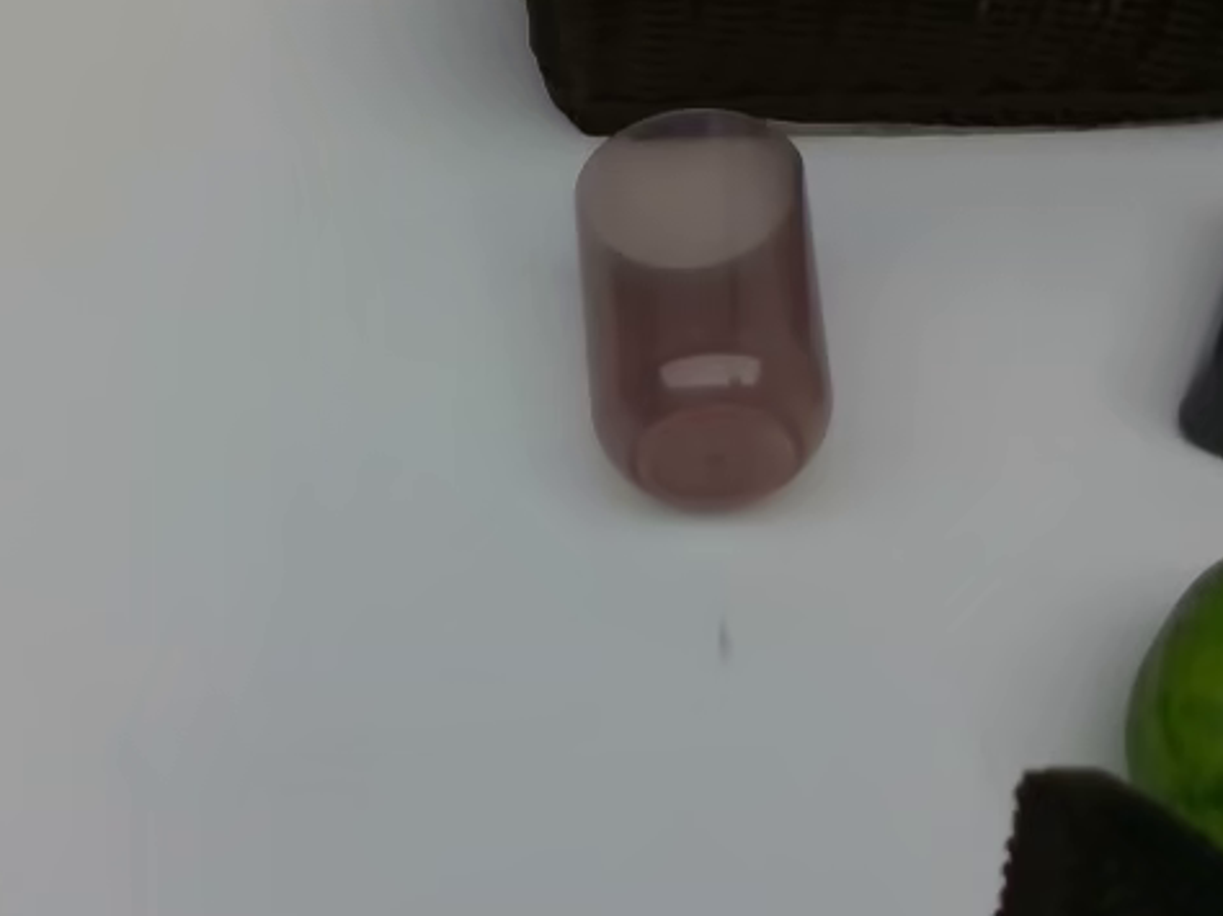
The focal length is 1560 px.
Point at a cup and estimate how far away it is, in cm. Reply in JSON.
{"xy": [703, 310], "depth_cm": 39.6}
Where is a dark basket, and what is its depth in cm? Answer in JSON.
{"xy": [824, 27], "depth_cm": 46.3}
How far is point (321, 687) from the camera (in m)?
0.39
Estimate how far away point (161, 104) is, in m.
0.53
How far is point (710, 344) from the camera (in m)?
0.39
